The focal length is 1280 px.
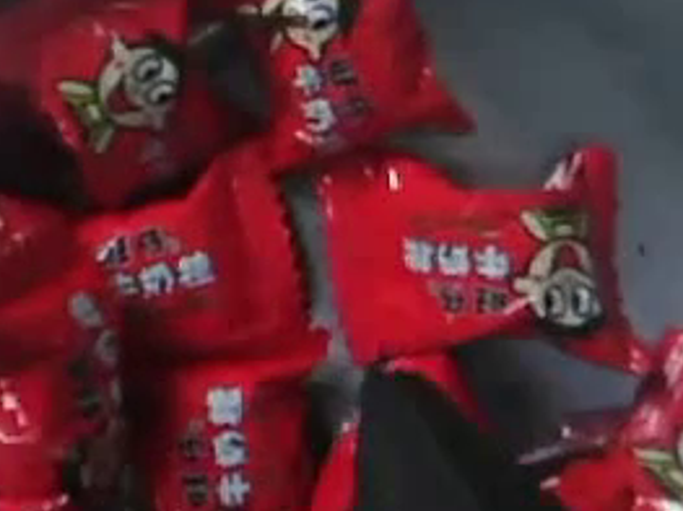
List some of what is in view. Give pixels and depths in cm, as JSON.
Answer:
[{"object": "red candies", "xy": [229, 499], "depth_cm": 15.7}]

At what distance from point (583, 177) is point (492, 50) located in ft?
0.068

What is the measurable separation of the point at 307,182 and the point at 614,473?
49 millimetres

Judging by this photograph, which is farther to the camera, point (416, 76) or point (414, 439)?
point (416, 76)

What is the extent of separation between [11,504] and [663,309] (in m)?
0.084

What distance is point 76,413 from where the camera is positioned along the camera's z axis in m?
0.151

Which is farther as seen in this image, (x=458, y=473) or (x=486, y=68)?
(x=486, y=68)

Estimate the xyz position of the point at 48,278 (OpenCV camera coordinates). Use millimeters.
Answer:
(-35, 3, 152)

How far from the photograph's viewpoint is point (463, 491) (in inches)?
3.80

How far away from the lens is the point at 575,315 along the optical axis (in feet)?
0.525

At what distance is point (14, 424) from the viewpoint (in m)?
0.146

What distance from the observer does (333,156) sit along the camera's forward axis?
0.164 metres

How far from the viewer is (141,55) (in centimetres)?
15.2

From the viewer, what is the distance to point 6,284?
5.94 inches

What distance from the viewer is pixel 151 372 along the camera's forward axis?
16.0cm

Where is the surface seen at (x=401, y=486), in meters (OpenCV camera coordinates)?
(0.004, 0.018, 0.105)

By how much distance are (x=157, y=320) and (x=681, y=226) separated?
0.222 ft
